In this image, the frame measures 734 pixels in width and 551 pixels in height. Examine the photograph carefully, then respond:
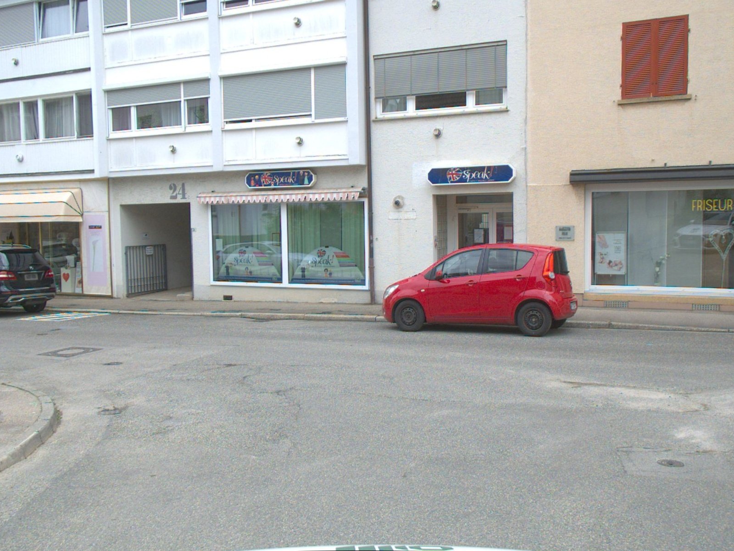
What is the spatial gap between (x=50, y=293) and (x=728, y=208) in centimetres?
1620

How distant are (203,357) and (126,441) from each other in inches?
194

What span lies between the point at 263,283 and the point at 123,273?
15.9 feet

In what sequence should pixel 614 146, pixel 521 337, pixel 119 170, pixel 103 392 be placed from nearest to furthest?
pixel 103 392 → pixel 521 337 → pixel 614 146 → pixel 119 170

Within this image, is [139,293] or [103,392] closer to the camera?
[103,392]

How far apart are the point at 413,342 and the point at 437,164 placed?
608 cm

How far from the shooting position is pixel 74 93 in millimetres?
21585

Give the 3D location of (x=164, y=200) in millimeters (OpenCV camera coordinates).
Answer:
(-5668, -1999, 20687)

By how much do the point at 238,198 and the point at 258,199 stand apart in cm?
62

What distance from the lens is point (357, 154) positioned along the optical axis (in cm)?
1768

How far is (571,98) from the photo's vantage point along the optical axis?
52.5 feet

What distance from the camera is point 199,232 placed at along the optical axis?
20.3 metres

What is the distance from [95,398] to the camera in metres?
9.09

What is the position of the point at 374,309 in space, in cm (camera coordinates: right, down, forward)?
(17, 77, 1738)

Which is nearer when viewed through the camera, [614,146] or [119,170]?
[614,146]

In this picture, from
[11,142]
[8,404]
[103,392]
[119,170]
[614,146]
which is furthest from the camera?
[11,142]

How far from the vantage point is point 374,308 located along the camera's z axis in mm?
17585

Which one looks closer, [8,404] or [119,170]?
[8,404]

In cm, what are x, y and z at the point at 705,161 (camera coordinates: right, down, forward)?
(681, -218, 1500)

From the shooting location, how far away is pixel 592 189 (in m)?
16.1

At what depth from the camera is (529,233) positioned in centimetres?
1659

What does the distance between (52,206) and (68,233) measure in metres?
5.08

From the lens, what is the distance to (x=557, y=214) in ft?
53.4
